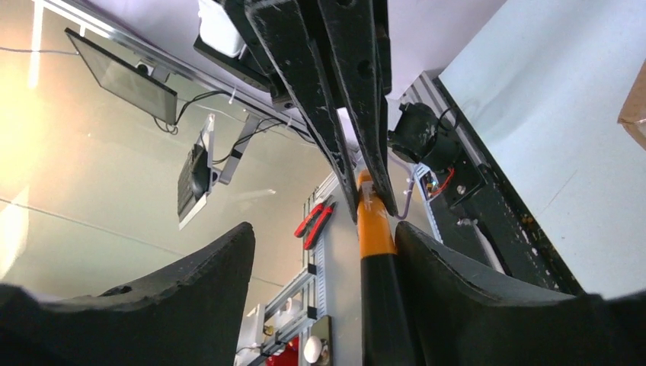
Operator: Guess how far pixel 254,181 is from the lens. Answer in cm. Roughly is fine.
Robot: Approximately 118 cm.
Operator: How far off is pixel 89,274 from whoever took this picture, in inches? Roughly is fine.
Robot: Depth: 64 in.
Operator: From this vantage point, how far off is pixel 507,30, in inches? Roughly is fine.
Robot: Roughly 24 in from the viewpoint.
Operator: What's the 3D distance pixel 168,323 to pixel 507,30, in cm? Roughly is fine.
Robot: Estimated: 74 cm.
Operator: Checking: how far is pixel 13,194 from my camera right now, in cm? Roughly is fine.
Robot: About 128 cm from the camera.
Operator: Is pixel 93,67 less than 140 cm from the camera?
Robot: Yes
